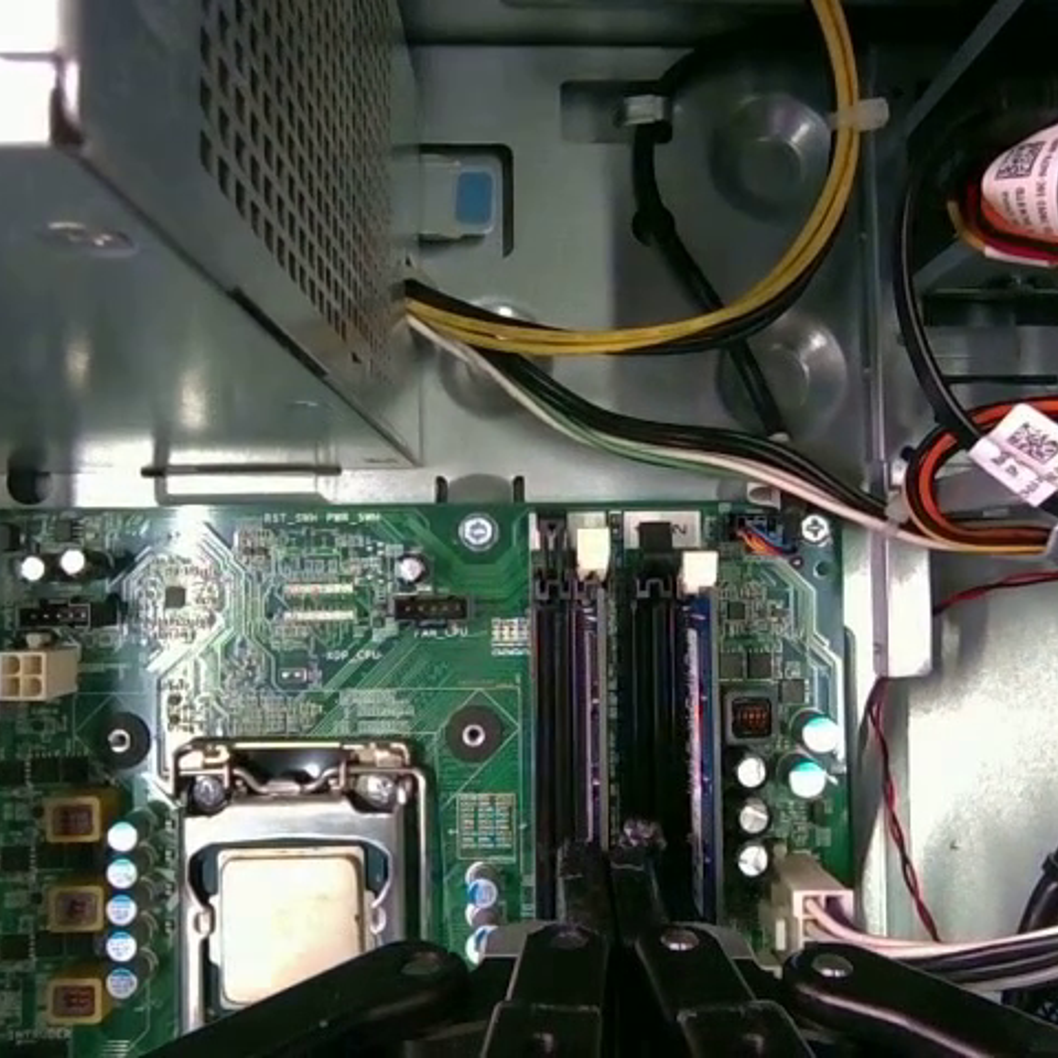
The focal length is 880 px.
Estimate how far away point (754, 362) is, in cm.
20.0
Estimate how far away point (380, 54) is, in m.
0.15
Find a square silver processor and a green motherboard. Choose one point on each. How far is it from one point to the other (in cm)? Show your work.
Square silver processor: at (292, 904), depth ≈ 17.9 cm
Green motherboard: at (135, 726), depth ≈ 18.5 cm
Difference in the image plane ≈ 5.0 cm
Depth difference = 18.5 - 17.9 = 0.6 cm
Distance = sqrt(difference in the image plane^2 + depth difference^2) = sqrt(5.0^2 + 0.6^2) = 5.0 cm
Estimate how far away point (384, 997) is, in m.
0.09
